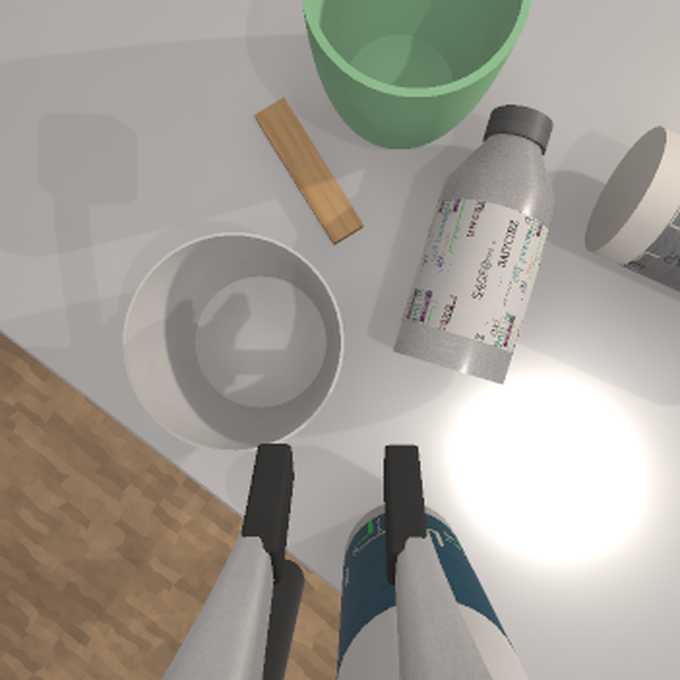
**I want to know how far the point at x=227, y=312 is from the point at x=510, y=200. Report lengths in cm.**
15.0 cm

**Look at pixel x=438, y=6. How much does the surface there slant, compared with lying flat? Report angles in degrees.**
79°

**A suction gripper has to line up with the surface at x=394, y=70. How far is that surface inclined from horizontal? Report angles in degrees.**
0°

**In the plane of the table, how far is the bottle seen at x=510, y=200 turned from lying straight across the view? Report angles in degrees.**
73°

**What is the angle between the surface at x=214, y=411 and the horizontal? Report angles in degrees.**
78°

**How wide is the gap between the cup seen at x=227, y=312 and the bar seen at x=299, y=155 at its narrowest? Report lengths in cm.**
2.5 cm

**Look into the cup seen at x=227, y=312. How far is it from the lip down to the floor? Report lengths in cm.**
6.5 cm

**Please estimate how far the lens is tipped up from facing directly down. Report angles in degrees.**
2°

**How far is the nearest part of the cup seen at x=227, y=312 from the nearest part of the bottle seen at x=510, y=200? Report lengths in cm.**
2.5 cm

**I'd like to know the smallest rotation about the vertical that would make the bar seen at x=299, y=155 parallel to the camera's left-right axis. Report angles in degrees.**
58°

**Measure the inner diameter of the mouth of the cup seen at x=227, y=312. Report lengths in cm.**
8.7 cm

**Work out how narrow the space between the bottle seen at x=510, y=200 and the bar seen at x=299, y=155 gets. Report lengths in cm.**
3.5 cm

